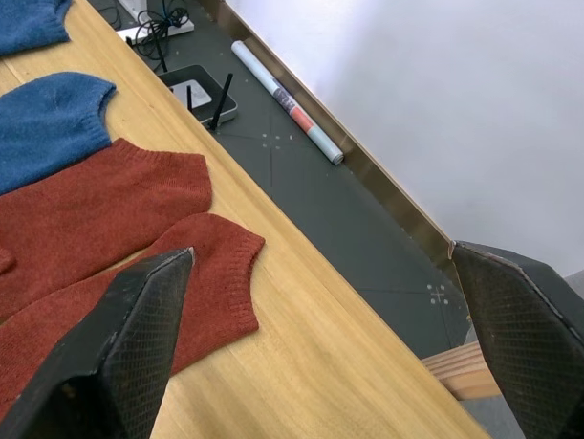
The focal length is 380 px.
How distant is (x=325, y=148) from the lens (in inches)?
46.13

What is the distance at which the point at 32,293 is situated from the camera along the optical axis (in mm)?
223

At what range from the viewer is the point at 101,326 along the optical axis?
0.063 meters

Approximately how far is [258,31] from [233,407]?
129.9 cm

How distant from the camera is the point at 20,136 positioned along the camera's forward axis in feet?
0.920

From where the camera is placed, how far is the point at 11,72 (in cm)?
32.2

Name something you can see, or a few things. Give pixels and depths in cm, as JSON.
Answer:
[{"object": "red socks", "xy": [100, 227], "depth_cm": 26.1}]

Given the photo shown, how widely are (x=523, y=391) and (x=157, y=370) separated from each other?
74 millimetres

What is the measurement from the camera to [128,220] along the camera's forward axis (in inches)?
10.61

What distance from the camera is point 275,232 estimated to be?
0.975 feet

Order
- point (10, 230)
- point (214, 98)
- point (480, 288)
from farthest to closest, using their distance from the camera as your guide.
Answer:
point (214, 98)
point (10, 230)
point (480, 288)

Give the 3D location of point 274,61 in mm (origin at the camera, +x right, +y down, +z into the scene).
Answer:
(-57, -528, 1238)

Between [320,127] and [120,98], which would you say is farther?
[320,127]

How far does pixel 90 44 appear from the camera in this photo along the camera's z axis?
0.363 meters

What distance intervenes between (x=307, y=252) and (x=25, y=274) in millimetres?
188

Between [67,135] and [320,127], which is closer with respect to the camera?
[67,135]

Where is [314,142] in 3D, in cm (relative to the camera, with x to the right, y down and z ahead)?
(7.4, -24.8, 119.4)

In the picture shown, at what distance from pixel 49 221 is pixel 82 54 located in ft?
0.640
